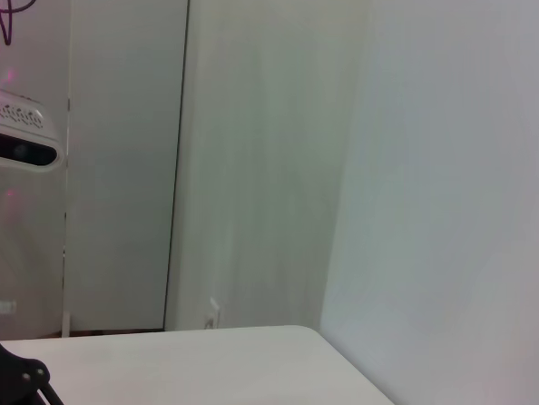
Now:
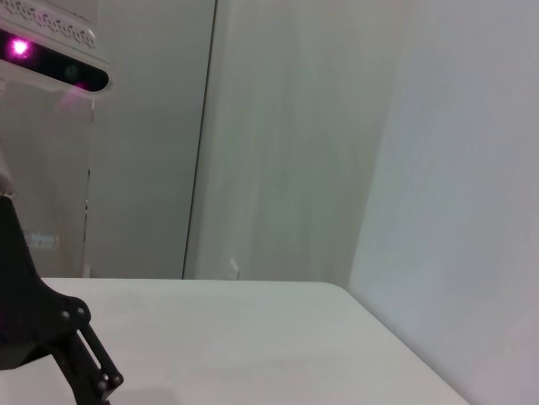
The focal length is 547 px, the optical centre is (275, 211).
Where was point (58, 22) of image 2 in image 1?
[7, 107]
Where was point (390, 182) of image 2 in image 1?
[352, 223]
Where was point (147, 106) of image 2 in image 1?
[121, 151]
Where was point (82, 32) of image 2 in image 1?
[30, 113]
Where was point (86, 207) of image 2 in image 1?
[64, 251]
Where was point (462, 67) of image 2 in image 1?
[408, 115]
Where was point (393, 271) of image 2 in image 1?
[359, 311]
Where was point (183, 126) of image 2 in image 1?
[159, 168]
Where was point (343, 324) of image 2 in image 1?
[313, 367]
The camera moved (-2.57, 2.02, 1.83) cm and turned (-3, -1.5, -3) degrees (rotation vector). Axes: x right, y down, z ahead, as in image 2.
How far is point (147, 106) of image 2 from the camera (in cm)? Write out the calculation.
Same point in image 1: (121, 151)
Lens distortion: small
Without the rotation = (121, 151) rotated by (3, 1.5, 3) degrees = (139, 115)
Shift in y = 115 - 106 = 9 px, too small to triangulate
Depth ≈ 166.8 cm
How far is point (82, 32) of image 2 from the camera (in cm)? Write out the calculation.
Same point in image 1: (30, 113)
Lens distortion: small
Without the rotation = (30, 113) rotated by (3, 1.5, 3) degrees = (51, 72)
Shift in y = 72 - 32 = 40 px
Pixels from centre = 72 - 211 = -139 px
Depth = (focal length * move down - pixels from centre * move ahead) / shift = (547 * 2.02 - (-139) * 1.83) / 40 = (1104.94 - (-254.37)) / 40 = 1359.31 / 40 = 34.0 cm
